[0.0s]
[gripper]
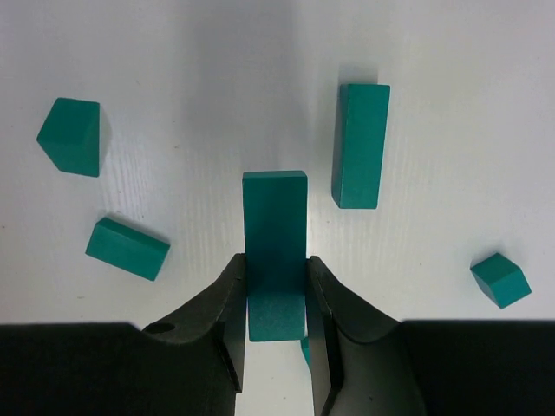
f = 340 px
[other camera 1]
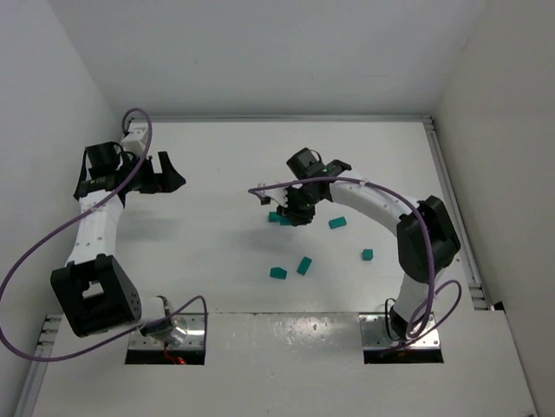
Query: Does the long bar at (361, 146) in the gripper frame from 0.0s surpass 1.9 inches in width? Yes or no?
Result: no
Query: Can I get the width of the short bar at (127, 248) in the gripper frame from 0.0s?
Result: For the short bar at (127, 248) in the gripper frame from 0.0s, the width is 1.1 inches.
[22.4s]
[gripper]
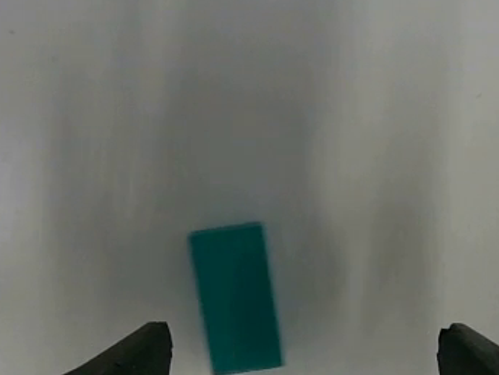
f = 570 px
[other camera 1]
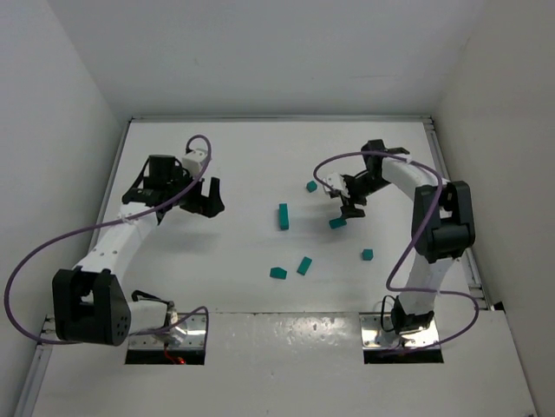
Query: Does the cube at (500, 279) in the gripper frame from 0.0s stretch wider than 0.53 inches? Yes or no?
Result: yes
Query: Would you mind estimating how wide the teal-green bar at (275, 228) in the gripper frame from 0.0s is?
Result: The width of the teal-green bar at (275, 228) in the gripper frame from 0.0s is 0.9 inches.
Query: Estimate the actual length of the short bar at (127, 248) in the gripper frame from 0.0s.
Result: A ruler laid along the short bar at (127, 248) in the gripper frame from 0.0s would read about 2.0 inches.
